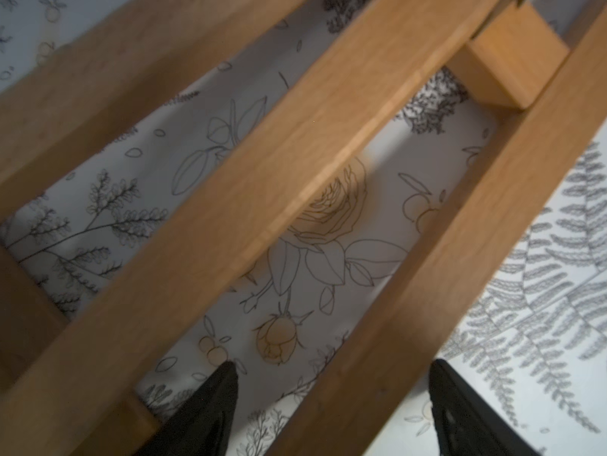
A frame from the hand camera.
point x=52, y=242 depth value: 11.9cm
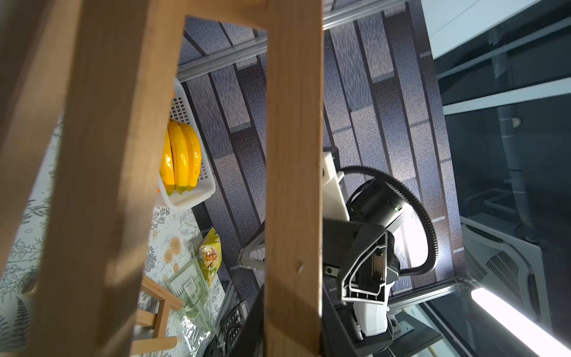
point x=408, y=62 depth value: 67.5cm
